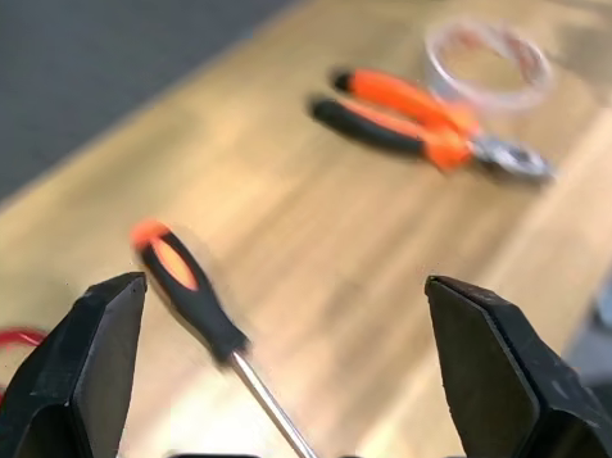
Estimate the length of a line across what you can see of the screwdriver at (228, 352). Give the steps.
True size ≈ 14.1 cm
Edge pixels: (143, 223), (298, 457)
Apparent size = √((298 − 143)² + (457 − 223)²) = 281 px
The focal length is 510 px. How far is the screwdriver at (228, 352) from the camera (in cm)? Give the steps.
Depth = focal length × true size ÷ apparent size = 510 × 14.1 ÷ 281 = 25.6 cm
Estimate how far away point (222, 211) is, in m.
0.301
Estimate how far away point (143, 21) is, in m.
0.291
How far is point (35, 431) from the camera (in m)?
0.076
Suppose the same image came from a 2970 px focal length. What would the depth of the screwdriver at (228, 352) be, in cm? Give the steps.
Depth = focal length × true size ÷ apparent size = 2970 × 14.1 ÷ 281 = 149.0 cm
